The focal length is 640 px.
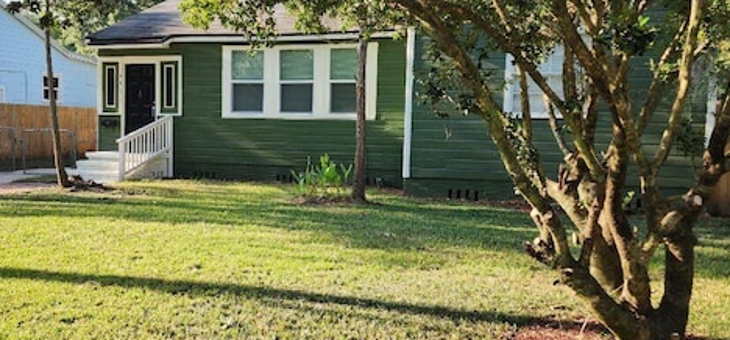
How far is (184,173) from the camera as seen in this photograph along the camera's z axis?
13.7 metres

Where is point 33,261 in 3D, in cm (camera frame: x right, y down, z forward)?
(-284, 78, 529)

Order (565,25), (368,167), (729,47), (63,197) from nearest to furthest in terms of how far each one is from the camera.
(565,25), (729,47), (63,197), (368,167)

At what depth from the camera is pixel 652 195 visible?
312cm

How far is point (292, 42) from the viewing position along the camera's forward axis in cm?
1270

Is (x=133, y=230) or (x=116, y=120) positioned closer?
(x=133, y=230)

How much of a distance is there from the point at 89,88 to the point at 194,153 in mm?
13237

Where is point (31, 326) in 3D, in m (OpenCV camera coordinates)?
(-1.96, 0.92, 3.64)

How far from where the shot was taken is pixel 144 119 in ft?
46.3

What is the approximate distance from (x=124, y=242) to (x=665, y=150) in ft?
16.5

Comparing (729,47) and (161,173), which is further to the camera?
(161,173)

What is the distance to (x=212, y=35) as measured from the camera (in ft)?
43.0

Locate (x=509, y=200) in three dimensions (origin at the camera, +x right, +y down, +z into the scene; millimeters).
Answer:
(2424, 517, 11083)

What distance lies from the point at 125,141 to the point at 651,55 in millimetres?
9416

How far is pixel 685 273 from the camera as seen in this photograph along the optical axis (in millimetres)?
3323

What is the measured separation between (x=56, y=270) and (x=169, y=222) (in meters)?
2.60

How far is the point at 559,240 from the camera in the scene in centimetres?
298

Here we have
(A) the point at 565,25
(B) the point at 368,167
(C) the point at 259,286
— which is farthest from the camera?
(B) the point at 368,167

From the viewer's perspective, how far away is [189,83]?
1349 centimetres

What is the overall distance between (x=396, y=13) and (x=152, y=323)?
282cm

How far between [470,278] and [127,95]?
11.0 m

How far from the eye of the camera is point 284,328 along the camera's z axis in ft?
12.6

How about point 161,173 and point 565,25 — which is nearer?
point 565,25
